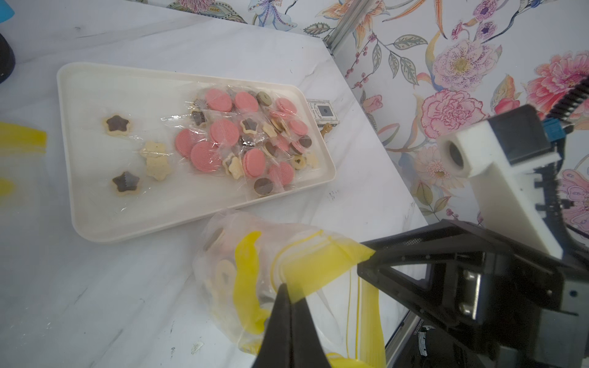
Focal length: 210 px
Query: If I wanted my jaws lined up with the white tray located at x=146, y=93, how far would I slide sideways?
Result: 21.6 cm to the left
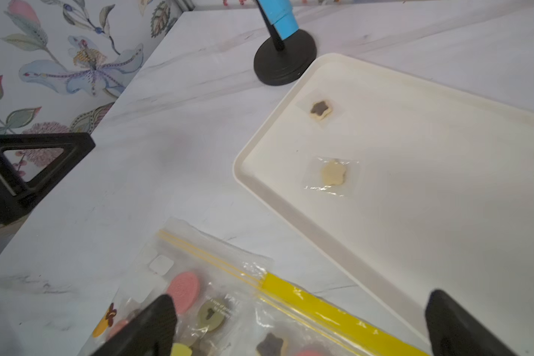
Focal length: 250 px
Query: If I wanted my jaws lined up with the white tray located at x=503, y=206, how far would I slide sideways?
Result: 18.9 cm to the right
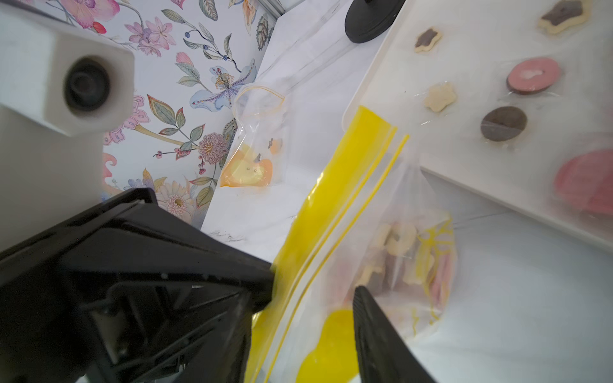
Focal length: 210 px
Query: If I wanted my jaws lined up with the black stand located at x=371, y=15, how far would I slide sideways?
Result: 11.3 cm to the right
